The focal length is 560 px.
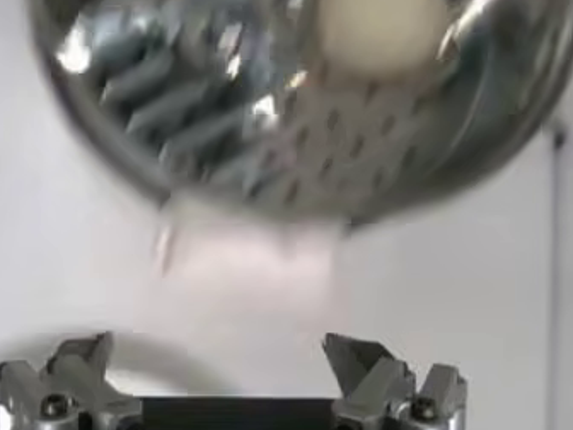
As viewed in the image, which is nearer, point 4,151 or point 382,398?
point 382,398

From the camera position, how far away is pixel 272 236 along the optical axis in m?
0.465

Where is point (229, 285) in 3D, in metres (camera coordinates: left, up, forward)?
(0.047, -0.057, 0.449)

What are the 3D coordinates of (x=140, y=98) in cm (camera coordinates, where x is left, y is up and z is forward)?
(8.4, 6.7, 31.2)

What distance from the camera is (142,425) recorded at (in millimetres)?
147

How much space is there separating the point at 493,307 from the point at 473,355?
0.148 ft

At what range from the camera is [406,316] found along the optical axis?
0.489 metres

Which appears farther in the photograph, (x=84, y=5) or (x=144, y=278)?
(x=144, y=278)

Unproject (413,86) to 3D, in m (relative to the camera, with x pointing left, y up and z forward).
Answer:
(-0.076, 0.079, 0.357)

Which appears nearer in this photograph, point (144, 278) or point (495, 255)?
point (144, 278)

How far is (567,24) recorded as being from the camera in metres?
0.311

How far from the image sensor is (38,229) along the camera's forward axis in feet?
1.354

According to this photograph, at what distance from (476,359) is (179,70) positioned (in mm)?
350

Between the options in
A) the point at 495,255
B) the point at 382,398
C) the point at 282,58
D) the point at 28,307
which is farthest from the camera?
the point at 495,255

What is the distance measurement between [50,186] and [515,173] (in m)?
0.406

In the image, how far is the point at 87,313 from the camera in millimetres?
415

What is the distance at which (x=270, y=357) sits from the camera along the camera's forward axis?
1.479ft

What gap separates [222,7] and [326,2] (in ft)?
0.205

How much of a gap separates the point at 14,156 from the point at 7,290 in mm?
106

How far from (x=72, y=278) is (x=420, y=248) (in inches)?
11.47

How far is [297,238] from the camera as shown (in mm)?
471

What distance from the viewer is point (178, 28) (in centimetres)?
32.4

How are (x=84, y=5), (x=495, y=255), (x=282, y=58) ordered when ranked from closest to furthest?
(x=84, y=5), (x=282, y=58), (x=495, y=255)
